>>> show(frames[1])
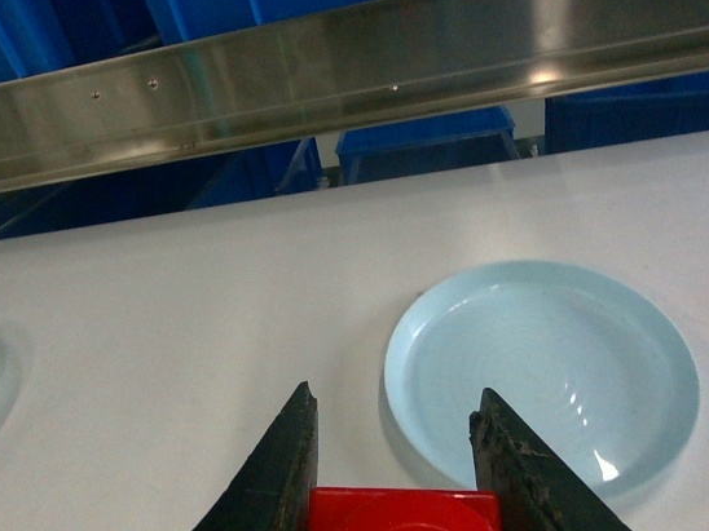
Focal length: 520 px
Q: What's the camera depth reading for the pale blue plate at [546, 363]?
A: It's roughly 13.2 in from the lens.
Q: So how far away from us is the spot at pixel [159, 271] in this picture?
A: Estimated at 20.1 in.
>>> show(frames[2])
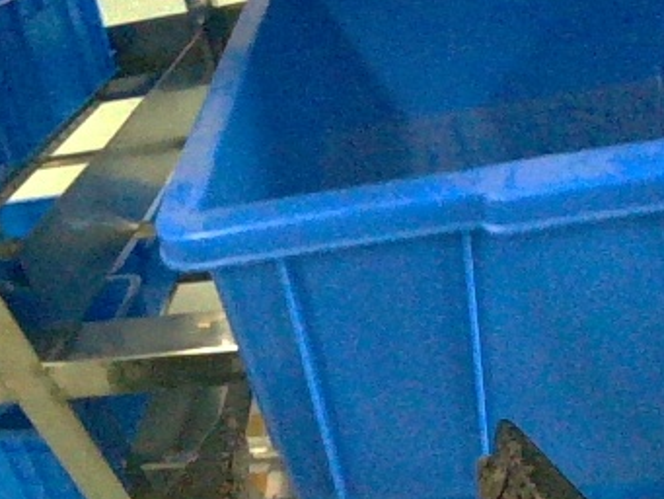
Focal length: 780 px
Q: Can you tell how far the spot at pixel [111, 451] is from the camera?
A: 24.5 in, roughly.
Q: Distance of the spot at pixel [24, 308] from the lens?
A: Close to 20.7 in.
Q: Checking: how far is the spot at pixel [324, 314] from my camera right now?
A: Depth: 11.1 in.
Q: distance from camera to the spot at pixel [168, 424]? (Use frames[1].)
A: About 14.5 in from the camera.
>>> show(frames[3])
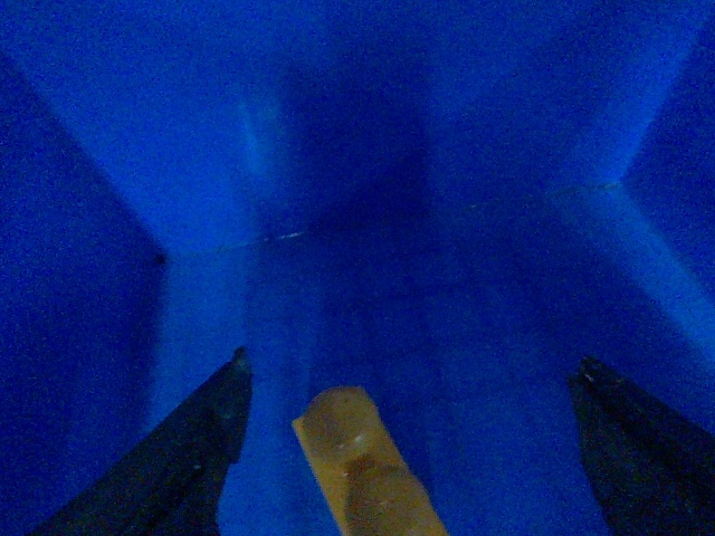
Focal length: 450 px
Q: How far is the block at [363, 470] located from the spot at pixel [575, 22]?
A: 8.8 in
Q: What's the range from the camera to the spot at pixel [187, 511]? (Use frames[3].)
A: The spot at pixel [187, 511] sits about 3.0 in away.
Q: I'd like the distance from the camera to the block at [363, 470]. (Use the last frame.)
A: 6.0 in.
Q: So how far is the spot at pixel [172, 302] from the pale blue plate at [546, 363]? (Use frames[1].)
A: Straight line: 12.7 in.
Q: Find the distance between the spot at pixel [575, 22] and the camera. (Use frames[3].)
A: Close to 8.4 in.
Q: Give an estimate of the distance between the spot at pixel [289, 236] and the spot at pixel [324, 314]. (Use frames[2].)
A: Close to 1.5 in.
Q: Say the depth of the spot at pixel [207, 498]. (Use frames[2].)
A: Its depth is about 3.0 in.
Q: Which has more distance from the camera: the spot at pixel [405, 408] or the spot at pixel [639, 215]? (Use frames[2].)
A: The spot at pixel [405, 408], I'd say.
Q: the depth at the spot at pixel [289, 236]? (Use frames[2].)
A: Looks like 10.2 in.
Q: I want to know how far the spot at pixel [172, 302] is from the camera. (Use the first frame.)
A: It's 18.5 in away.
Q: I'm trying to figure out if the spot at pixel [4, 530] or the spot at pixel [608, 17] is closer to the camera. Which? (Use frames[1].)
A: Pretty sure it's the spot at pixel [4, 530].
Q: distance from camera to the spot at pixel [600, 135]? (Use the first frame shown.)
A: 28.7 in.
